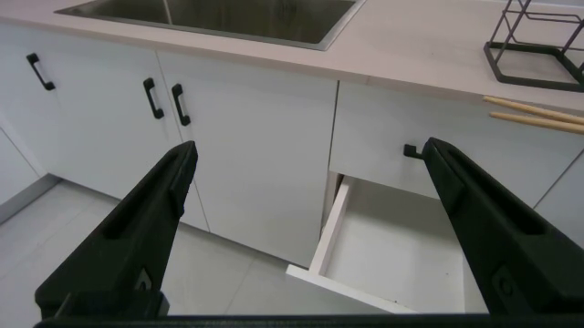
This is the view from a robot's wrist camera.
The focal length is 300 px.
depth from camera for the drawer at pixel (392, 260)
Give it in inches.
27.2 in
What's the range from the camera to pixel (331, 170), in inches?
25.4 in
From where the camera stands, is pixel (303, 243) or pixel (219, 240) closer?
Pixel (303, 243)
